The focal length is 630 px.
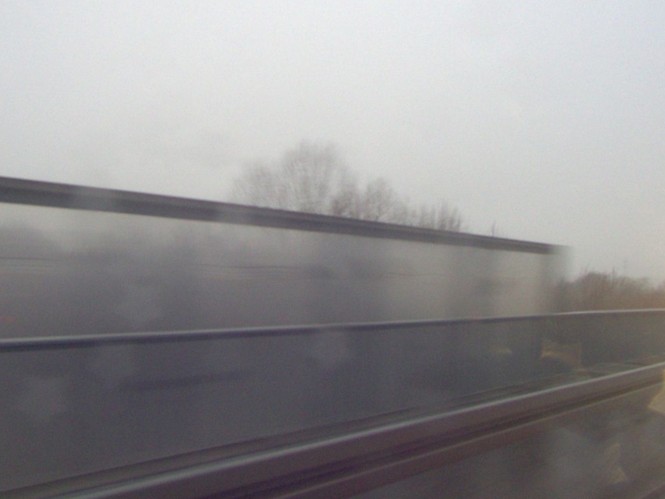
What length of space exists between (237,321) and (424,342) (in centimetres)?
225

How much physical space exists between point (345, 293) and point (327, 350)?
2.03 feet

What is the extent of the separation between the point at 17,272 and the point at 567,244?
689cm

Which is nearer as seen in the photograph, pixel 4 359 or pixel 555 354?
pixel 4 359

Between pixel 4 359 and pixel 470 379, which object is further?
pixel 470 379

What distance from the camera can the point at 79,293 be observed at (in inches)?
138

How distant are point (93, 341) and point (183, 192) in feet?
3.84

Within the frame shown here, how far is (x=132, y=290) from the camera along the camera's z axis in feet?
12.1

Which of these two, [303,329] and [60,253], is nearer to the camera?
[60,253]

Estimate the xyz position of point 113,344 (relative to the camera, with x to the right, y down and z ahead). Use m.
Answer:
(-1.26, 0.52, 3.49)

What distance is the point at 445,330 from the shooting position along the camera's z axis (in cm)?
618

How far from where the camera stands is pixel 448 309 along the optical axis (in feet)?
21.3

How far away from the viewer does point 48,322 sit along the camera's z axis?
11.0 ft

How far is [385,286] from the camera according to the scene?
552 centimetres

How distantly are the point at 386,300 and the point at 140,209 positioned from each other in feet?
8.40

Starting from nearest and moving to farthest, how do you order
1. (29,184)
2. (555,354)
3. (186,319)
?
(29,184) < (186,319) < (555,354)

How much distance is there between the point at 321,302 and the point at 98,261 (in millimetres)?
1907

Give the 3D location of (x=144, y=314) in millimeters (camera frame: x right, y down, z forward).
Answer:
(-1138, 375, 3699)

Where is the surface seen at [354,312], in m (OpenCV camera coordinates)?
(0.17, 0.50, 5.21)

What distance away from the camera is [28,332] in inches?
126

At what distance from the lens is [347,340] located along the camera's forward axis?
16.7 ft

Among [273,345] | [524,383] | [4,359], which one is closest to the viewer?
[4,359]

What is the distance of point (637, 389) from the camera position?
20.0 feet
